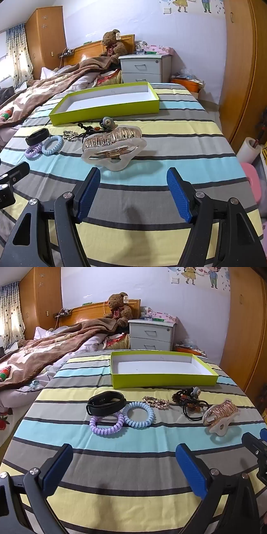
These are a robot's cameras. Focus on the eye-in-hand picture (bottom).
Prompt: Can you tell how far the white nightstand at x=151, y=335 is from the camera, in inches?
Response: Looks like 39.4in.

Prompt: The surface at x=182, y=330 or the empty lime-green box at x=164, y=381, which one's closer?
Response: the empty lime-green box at x=164, y=381

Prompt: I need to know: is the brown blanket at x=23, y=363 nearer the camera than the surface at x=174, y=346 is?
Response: yes

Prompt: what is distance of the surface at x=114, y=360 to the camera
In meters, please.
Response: Maybe 0.366m.

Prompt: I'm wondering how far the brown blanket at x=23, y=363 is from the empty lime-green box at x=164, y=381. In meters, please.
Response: Just about 0.897m.

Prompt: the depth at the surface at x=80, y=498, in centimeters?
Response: It's about 10.0cm away.

